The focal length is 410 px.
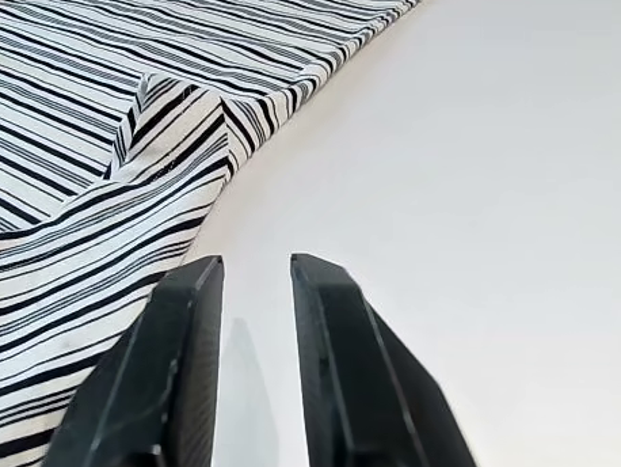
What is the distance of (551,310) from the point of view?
157 mm

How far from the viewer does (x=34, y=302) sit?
0.14m

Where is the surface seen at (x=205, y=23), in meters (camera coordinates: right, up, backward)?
(-0.074, 0.148, -0.287)

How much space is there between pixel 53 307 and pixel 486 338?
151 mm

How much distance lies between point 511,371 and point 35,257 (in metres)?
0.18

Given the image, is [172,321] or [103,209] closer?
[172,321]

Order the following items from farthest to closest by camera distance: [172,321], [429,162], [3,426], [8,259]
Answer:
1. [429,162]
2. [8,259]
3. [3,426]
4. [172,321]

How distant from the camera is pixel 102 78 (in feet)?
0.78

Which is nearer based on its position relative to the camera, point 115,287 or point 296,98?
point 115,287

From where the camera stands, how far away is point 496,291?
0.16m

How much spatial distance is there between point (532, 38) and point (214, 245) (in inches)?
9.83

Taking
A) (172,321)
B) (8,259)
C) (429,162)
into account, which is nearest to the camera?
(172,321)

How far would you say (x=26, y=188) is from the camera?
0.588 ft

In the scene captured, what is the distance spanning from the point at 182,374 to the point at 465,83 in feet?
0.79

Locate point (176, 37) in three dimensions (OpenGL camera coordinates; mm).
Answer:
(-90, 131, -270)

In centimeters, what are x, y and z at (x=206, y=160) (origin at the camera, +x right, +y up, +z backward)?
(-4.6, 3.2, -18.0)

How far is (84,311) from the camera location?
0.446ft

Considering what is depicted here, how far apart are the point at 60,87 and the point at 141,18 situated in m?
0.09

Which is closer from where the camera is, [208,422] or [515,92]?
[208,422]

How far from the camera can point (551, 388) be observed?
5.46 inches

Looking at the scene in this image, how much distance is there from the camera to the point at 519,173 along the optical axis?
201 mm

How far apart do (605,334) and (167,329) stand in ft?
0.50

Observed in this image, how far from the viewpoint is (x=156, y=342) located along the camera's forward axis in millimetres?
62
